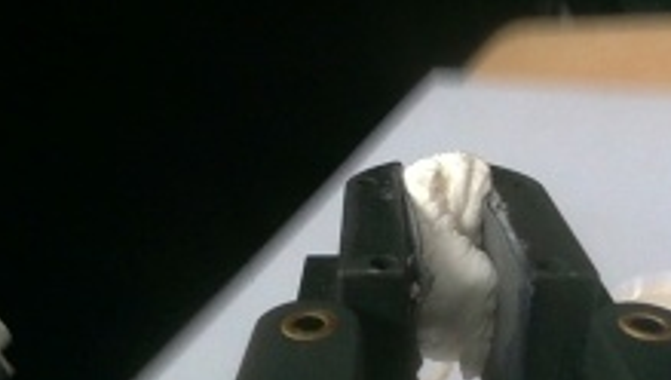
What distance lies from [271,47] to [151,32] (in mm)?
195

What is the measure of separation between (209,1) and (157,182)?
29.8 cm

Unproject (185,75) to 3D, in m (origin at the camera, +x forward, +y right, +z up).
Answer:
(1.061, -0.234, 0.181)

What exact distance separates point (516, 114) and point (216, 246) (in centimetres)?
71.7

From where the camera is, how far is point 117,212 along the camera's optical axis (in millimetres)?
1044

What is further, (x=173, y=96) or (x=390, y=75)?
(x=390, y=75)

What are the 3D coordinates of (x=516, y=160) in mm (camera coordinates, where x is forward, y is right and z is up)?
(464, 128, 21)

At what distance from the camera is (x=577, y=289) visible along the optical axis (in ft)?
0.242

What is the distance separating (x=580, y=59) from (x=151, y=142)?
0.706 metres

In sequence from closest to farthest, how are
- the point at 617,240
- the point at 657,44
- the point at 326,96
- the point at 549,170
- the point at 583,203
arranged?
the point at 617,240 → the point at 583,203 → the point at 549,170 → the point at 657,44 → the point at 326,96

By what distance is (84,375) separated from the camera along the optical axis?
1060mm

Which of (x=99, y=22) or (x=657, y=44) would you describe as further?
(x=99, y=22)

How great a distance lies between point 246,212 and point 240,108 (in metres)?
0.175

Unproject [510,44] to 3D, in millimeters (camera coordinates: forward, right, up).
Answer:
(642, 171, 143)

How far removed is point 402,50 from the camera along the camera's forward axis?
1251 mm

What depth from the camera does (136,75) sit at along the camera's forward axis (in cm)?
102.9

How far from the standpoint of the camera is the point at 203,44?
3.510 ft

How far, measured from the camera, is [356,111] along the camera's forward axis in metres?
1.213

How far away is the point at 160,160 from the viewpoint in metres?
1.062

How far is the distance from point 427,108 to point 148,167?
0.585 meters

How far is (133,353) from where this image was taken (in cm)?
108.9

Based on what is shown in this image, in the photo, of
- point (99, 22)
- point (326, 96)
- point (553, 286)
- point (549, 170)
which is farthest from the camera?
point (326, 96)
